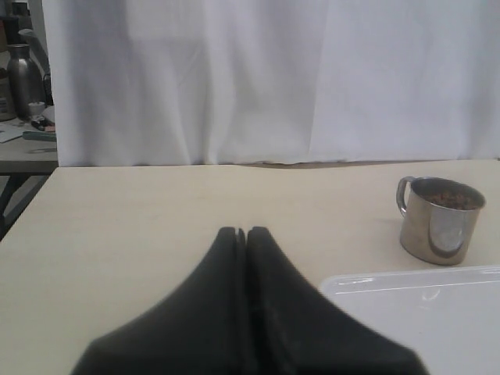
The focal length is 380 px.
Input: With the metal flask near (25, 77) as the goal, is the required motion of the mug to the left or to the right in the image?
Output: left
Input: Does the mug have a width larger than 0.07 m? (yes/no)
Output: yes
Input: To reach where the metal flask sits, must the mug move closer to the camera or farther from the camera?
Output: farther
